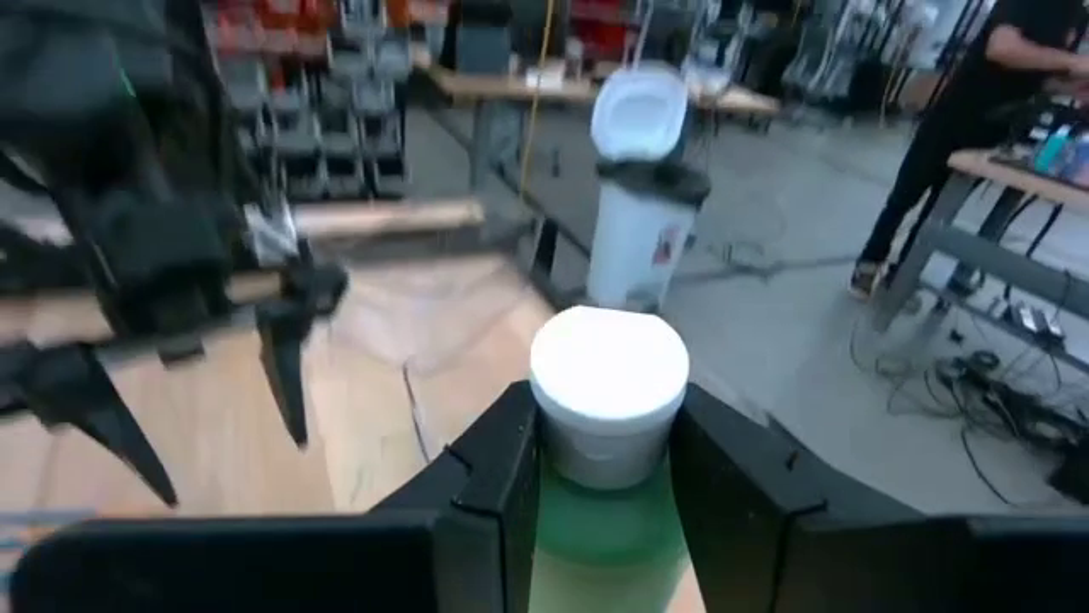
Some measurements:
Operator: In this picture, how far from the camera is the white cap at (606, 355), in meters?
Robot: 0.094 meters from the camera.
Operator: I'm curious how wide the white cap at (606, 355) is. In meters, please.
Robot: Something like 0.024 meters.
